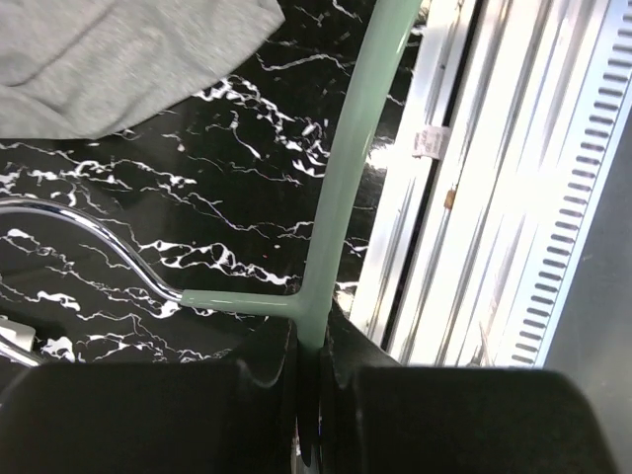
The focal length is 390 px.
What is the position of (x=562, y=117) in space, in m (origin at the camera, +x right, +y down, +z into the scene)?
(0.200, -0.101, 0.311)

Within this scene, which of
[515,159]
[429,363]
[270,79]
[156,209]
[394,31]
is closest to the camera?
[429,363]

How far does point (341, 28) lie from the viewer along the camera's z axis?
0.34 m

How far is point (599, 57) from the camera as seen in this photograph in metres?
0.30

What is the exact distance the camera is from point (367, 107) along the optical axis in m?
0.09

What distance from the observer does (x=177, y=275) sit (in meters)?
0.38

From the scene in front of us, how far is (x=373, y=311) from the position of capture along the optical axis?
0.35 meters

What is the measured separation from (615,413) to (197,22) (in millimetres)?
490

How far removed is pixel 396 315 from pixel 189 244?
209 mm

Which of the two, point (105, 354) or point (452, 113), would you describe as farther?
point (105, 354)

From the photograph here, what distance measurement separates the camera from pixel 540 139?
12.42 inches

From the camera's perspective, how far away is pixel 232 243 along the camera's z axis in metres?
0.37

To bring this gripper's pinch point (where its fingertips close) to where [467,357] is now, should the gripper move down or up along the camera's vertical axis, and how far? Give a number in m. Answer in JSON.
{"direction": "down", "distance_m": 0.085}

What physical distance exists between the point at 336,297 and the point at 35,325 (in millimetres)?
332

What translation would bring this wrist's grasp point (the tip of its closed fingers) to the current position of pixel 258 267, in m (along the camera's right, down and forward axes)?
(-0.054, 0.006, 0.217)

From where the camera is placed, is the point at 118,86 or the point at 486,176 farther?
the point at 118,86

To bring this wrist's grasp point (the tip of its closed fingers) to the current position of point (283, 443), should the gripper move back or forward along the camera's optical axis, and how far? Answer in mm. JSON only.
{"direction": "back", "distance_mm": 83}

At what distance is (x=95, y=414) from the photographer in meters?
0.03

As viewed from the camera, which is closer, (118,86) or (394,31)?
(394,31)

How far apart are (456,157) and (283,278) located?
0.618 feet

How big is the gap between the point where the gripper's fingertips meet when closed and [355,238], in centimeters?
20.4

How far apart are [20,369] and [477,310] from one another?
0.48 metres

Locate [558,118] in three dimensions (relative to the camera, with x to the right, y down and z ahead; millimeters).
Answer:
(197, -100, 312)

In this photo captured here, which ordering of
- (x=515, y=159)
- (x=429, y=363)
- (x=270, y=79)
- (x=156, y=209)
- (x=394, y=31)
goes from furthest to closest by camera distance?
(x=156, y=209), (x=270, y=79), (x=515, y=159), (x=394, y=31), (x=429, y=363)

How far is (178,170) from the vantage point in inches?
14.61

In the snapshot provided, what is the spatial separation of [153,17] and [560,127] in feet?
1.16

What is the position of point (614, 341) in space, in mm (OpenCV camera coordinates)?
(249, 84, 319)
